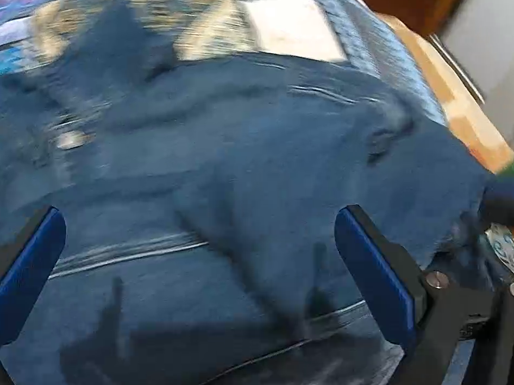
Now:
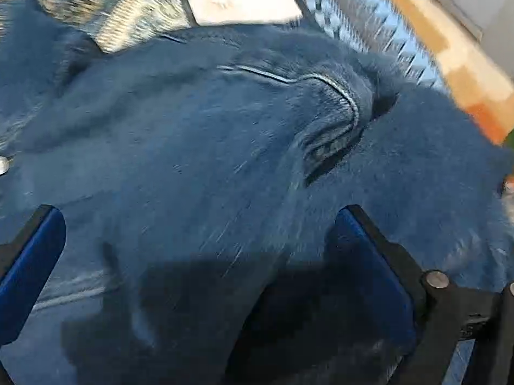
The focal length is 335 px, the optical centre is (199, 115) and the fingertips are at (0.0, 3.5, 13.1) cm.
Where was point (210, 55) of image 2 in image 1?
[283, 76]
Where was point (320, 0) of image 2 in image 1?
[358, 48]
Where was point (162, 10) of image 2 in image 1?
[231, 34]
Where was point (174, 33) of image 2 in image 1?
[247, 55]
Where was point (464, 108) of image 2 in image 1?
[463, 142]
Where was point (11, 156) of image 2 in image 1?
[89, 132]
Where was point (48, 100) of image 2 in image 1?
[132, 90]
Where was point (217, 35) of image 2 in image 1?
[285, 62]
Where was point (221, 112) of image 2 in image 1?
[292, 120]
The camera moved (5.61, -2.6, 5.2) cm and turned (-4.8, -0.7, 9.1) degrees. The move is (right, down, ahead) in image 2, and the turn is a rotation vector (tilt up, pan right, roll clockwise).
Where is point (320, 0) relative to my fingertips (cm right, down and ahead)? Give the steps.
Same point in image 1: (358, 48)
Lens distortion: too large to triangulate
Estimated depth: about 27.7 cm
Right of the camera: about 11.0 cm
Down from the camera: about -10.5 cm
Offset = (right, down, depth) - fingertips = (11.0, -10.5, 27.7) - (0.0, 3.5, 13.1) = (11.0, -14.0, 14.6) cm
If I closed now, would that point be between the fingertips? no
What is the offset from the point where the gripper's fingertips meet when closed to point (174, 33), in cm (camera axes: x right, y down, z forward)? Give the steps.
Same point in image 1: (247, 55)
Lens distortion: small
Corrected for the turn = (247, 55) rotated by (4.8, 0.7, -9.1) degrees = (240, 18)
Shift in x = 240 - 174 = 66 px
Pixels from centre = 240 - 199 = 41 px
Depth = (focal length * move right - pixels from centre * move ahead) / shift = (335 * 5.61 - 41 * 5.2) / 66 = (1879.35 - 213.2) / 66 = 1666.15 / 66 = 25.2 cm
Right of the camera = (x - centre x) * depth / focal length = (174 - 199) * 25.2 / 335 = -1.9 cm
Down from the camera = (y - centre y) * depth / focal length = (33 - 115) * 25.2 / 335 = -6.2 cm
Offset = (right, down, depth) - fingertips = (-1.9, -6.2, 25.2) - (0.0, 3.5, 13.1) = (-1.9, -9.7, 12.1) cm
If I closed now, would that point be between the fingertips? no
